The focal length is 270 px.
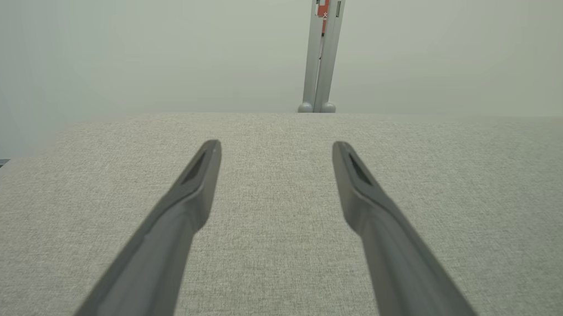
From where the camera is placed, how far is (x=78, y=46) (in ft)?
1.923

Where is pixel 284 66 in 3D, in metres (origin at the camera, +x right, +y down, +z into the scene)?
(0.009, -0.235, 0.679)

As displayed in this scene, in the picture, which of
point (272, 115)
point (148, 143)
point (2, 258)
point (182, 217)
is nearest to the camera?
point (182, 217)

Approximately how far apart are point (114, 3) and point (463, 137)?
0.715 m

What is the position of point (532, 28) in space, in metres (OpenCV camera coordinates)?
(0.663, -0.341, 0.686)

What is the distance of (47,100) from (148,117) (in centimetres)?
48.5

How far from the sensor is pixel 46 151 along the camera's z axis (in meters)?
0.319

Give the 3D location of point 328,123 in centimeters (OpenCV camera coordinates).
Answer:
(7.0, -5.1, 39.9)

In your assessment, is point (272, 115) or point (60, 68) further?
point (60, 68)

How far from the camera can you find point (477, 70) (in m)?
0.742

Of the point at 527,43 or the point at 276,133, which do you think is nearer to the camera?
the point at 276,133

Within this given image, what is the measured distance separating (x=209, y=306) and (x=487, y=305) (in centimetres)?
19.2

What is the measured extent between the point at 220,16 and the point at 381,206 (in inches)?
25.13

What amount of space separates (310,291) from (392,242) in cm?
14.8

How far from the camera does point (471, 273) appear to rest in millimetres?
213

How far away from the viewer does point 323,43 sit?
0.658 meters

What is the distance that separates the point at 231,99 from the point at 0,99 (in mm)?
605

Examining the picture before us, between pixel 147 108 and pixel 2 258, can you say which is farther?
pixel 147 108

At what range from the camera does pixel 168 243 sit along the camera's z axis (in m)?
0.068

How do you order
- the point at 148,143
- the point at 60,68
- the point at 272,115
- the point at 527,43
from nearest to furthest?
the point at 148,143
the point at 272,115
the point at 60,68
the point at 527,43

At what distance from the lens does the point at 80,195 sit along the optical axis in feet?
0.835

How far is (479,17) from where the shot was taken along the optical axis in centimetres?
65.5

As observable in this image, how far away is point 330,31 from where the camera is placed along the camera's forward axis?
641mm
